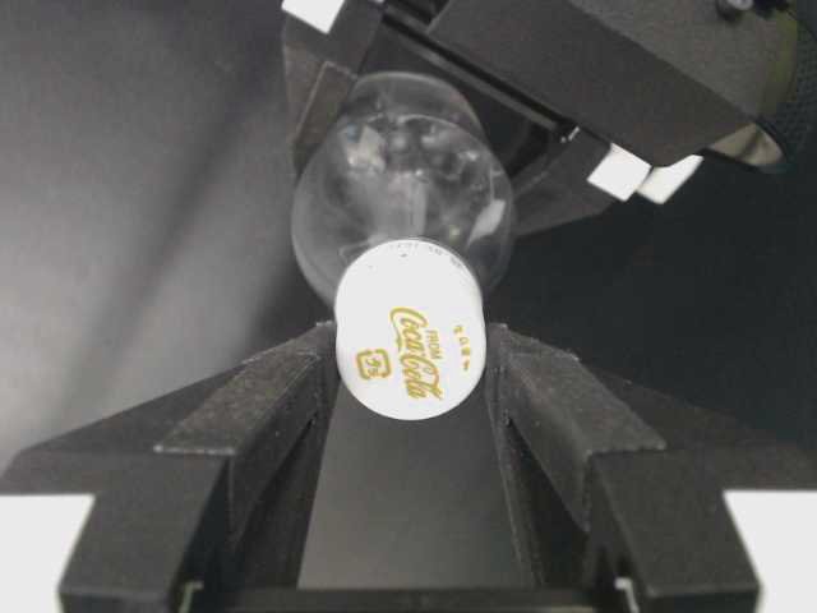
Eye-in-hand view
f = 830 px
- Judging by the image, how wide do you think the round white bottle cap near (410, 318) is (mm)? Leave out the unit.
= 28
